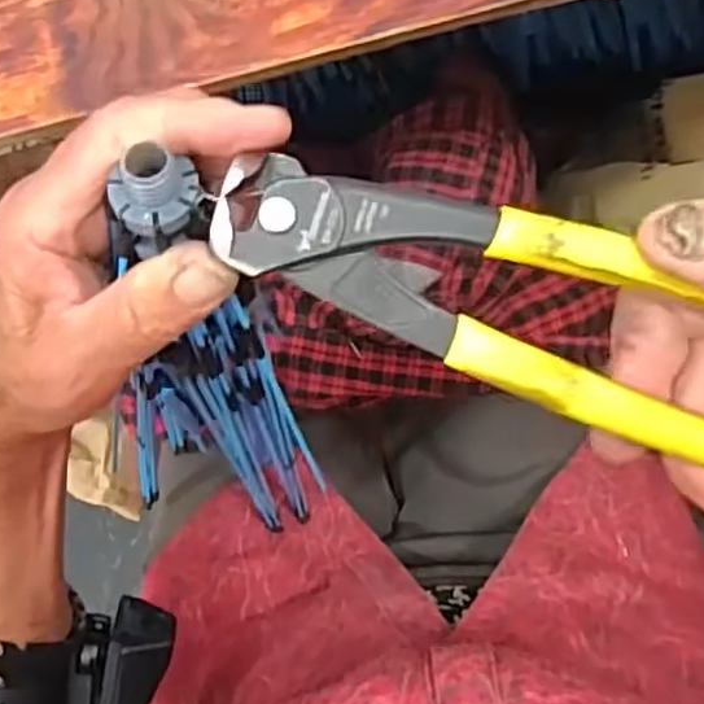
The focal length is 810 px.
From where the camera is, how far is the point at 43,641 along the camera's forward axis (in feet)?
1.059

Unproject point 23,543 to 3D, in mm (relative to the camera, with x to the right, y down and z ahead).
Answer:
(-128, 74, 303)

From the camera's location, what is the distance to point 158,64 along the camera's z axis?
1.150 ft

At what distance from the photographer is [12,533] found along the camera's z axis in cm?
29.6

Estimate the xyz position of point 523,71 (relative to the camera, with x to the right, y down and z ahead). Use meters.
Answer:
(0.183, -0.313, 0.924)

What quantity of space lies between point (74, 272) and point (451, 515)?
0.370 meters

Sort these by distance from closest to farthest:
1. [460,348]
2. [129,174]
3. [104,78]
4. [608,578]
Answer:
[129,174], [460,348], [104,78], [608,578]

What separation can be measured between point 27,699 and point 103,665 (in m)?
0.034

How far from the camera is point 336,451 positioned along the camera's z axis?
55.5 cm

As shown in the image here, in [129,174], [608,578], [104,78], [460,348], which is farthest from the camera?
[608,578]

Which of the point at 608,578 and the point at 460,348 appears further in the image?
the point at 608,578

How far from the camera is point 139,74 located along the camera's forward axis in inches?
13.78

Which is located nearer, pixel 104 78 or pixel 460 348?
pixel 460 348

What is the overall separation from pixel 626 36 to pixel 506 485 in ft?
1.959

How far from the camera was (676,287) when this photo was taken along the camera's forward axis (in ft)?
0.711

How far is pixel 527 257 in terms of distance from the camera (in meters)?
0.217

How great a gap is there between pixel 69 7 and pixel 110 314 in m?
0.208

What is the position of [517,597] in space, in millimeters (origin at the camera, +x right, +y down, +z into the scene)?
(83, 127, 450)

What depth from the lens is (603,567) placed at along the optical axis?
1.562 feet

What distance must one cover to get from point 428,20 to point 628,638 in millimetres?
331

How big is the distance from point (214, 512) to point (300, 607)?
3.61 inches

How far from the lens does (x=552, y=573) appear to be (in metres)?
0.466
